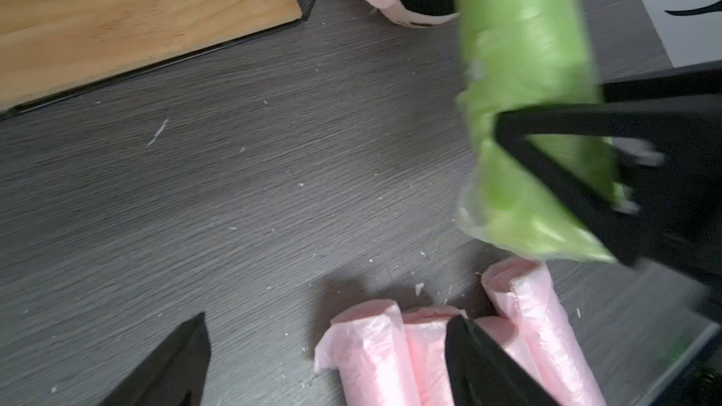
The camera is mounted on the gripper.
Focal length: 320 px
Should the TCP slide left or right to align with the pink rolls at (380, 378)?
right

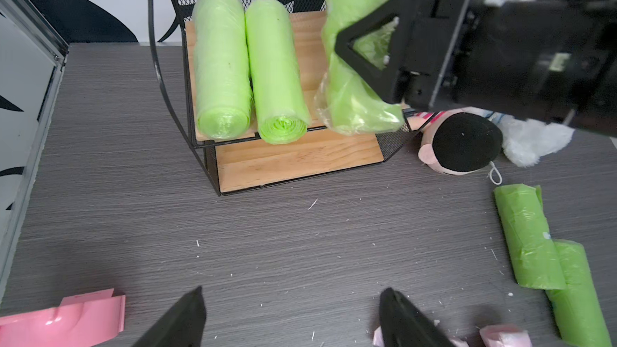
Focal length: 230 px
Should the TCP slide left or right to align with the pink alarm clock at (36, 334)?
left

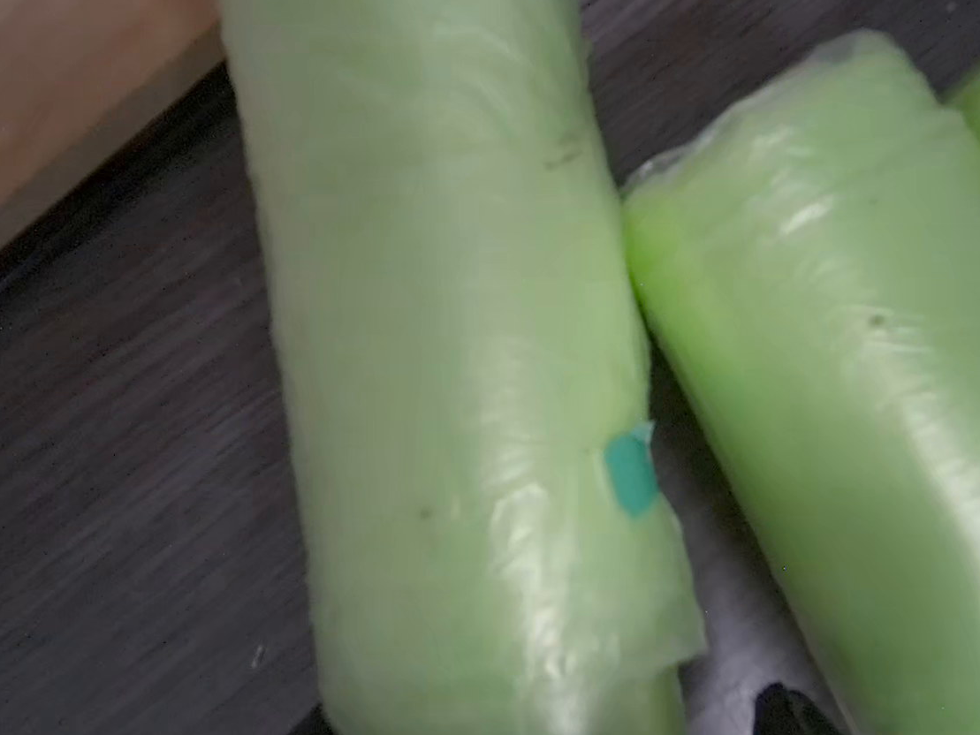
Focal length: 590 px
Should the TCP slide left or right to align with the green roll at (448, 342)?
left

